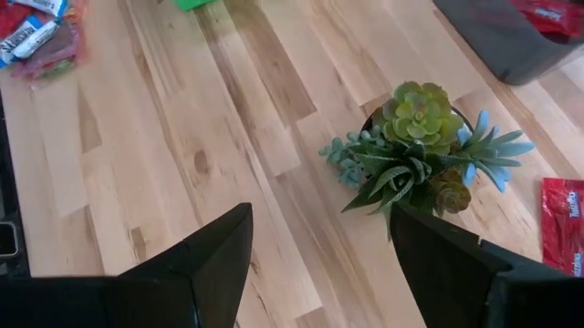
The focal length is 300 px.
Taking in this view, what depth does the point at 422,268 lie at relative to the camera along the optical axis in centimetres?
8.3

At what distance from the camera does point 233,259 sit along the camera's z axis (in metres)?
0.082

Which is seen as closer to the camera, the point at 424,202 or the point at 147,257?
the point at 424,202

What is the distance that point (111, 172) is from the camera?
14.77 inches

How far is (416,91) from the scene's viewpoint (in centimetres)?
25.3

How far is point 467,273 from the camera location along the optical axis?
65mm

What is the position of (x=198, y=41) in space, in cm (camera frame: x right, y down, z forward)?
(-13.6, -16.7, 40.2)

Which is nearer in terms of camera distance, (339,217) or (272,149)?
(339,217)

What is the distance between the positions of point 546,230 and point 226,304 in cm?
32.6

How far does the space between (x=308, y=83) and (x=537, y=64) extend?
226 millimetres

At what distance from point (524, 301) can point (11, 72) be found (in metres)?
0.628

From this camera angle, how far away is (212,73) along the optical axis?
0.386 meters

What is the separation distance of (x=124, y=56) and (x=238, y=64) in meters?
0.175

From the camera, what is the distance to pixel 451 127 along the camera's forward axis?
0.790 ft

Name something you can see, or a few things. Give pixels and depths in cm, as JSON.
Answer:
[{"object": "small green plant", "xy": [420, 147], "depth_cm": 22.9}]

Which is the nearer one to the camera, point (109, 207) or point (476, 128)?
point (476, 128)

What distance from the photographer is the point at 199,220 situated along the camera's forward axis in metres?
0.340

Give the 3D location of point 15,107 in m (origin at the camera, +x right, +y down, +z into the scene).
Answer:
(-0.411, -0.081, 0.428)
